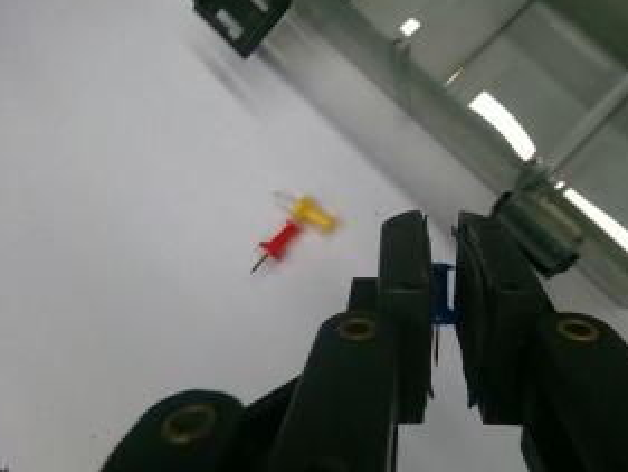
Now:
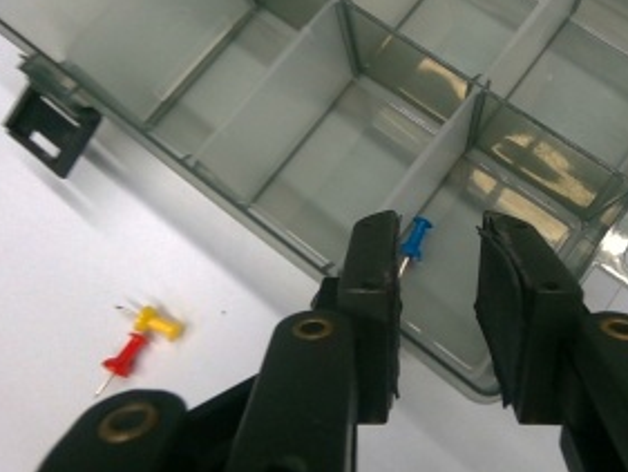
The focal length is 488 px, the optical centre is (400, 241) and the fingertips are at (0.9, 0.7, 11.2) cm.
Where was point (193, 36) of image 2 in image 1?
out of view
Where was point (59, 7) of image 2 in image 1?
out of view
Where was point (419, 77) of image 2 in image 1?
out of view
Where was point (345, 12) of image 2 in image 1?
out of view
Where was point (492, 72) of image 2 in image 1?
out of view
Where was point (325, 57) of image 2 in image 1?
out of view
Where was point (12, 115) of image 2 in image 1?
out of view
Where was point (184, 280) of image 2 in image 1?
[340, 177]
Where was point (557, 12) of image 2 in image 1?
out of view
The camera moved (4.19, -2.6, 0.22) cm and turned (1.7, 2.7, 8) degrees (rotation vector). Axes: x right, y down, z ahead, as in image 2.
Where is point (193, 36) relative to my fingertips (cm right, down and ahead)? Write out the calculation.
In image 1: out of view, so can't triangulate
Depth by eye ≈ 16.6 cm
Right of the camera = (x − centre x) × depth ÷ focal length = (193 − 400) × 16.6 ÷ 488 = -7.0 cm
Down from the camera = (y − centre y) × depth ÷ focal length = (36 − 241) × 16.6 ÷ 488 = -7.0 cm
Offset = (right, down, depth) − fingertips = (-7.0, -7.0, 16.6) − (0.9, 0.7, 11.2) = (-7.9, -7.7, 5.4) cm
If I closed now, would that point be between the fingertips? no
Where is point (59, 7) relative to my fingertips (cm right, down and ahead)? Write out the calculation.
In image 1: out of view, so can't triangulate
Depth by eye ≈ 16.3 cm
Right of the camera ≈ -11.6 cm
Down from the camera ≈ -7.9 cm
Offset = (right, down, depth) − fingertips = (-11.6, -7.9, 16.3) − (0.9, 0.7, 11.2) = (-12.5, -8.6, 5.1) cm
If I closed now, would that point be between the fingertips? no
